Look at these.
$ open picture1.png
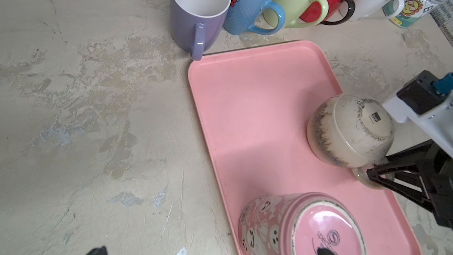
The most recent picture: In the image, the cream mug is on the right.
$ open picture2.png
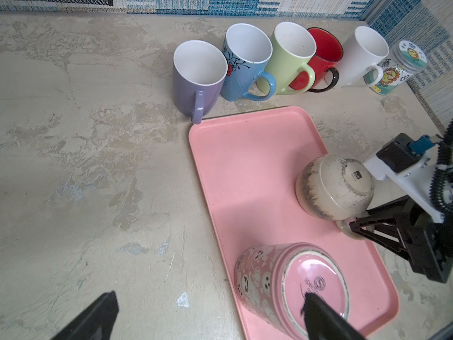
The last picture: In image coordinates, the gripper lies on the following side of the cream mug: left.
